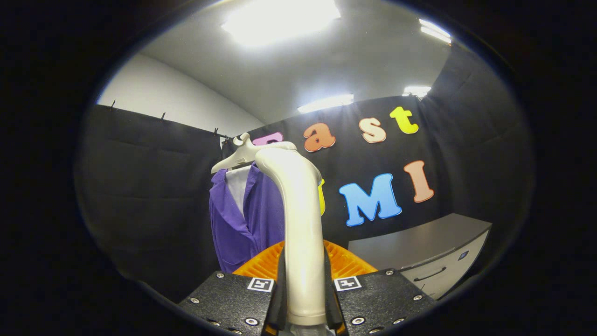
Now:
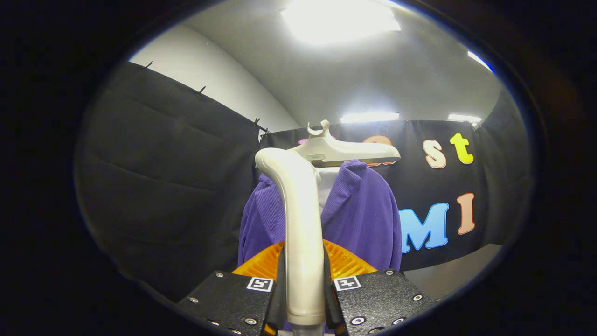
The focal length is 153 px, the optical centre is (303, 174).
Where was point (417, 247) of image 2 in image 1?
[370, 218]
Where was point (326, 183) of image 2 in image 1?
[243, 177]
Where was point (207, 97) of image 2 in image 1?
[168, 121]
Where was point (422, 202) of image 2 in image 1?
[365, 175]
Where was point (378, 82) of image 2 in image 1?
[325, 70]
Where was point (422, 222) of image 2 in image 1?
[369, 194]
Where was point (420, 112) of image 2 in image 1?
[375, 90]
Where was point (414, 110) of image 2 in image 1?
[368, 89]
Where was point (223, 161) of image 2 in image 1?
[194, 172]
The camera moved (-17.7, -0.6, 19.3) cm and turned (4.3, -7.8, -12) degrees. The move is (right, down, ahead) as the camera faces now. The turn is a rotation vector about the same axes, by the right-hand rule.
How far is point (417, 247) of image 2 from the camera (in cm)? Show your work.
In image 1: (370, 218)
Lens distortion: too large to triangulate
Depth by eye ≈ 56.6 cm
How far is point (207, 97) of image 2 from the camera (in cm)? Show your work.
In image 1: (168, 121)
Lens distortion: too large to triangulate
Depth by eye ≈ 80.7 cm
